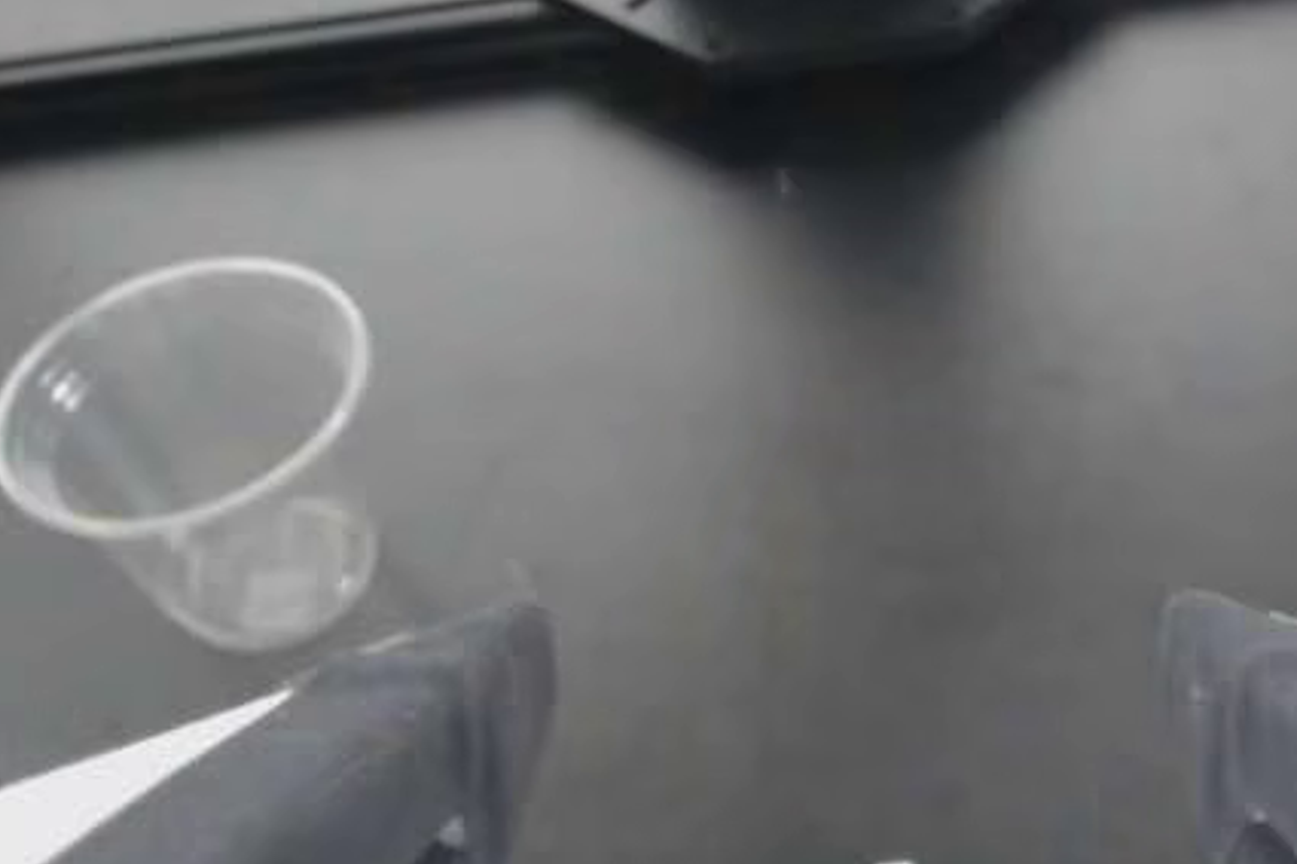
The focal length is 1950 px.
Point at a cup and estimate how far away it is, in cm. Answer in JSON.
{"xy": [166, 428], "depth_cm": 52.3}
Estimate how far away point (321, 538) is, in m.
0.504
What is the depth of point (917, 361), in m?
0.549
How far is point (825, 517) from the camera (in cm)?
51.5
